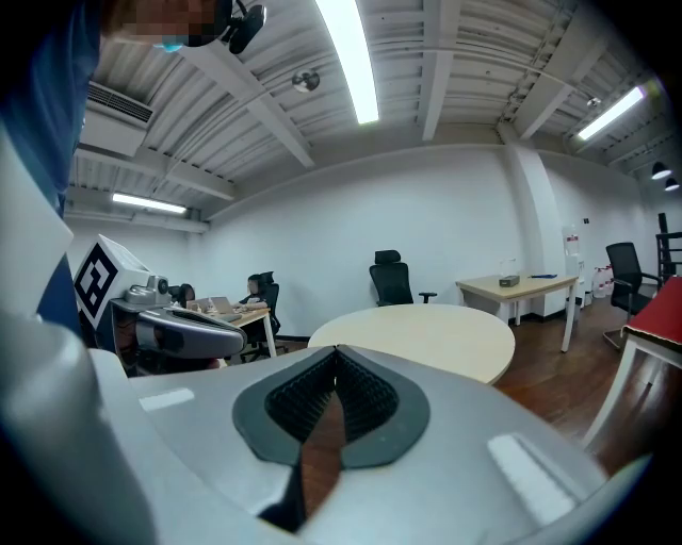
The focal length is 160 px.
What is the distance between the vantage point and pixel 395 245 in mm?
1799

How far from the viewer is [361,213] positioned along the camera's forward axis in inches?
74.55

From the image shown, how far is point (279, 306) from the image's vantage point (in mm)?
2313

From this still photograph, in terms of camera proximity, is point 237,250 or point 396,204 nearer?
point 396,204

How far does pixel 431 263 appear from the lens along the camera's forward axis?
1.689m

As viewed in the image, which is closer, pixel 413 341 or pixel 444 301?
pixel 413 341

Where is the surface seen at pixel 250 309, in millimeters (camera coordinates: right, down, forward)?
(-906, 435, 1500)

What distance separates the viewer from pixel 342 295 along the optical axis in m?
2.015

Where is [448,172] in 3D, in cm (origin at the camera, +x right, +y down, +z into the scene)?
(130.4, -112.9, 155.3)

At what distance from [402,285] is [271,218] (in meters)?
2.047

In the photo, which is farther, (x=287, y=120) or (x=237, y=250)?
(x=237, y=250)

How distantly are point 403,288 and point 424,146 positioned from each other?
1.725 metres

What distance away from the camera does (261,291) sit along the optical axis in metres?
1.830

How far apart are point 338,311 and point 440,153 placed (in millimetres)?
2403

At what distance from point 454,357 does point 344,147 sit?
233.6 cm

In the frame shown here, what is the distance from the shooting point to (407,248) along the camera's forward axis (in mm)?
1761

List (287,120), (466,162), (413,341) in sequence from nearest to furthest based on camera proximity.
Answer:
(413,341)
(287,120)
(466,162)

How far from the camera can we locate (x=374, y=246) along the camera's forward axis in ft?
6.139

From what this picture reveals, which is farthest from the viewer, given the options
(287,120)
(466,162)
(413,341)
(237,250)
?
(237,250)

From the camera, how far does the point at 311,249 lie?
2.107 meters

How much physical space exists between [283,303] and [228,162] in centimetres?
219.4

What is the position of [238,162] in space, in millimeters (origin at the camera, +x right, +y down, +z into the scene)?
(-1416, -1466, 1799)

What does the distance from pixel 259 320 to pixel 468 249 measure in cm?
244.0
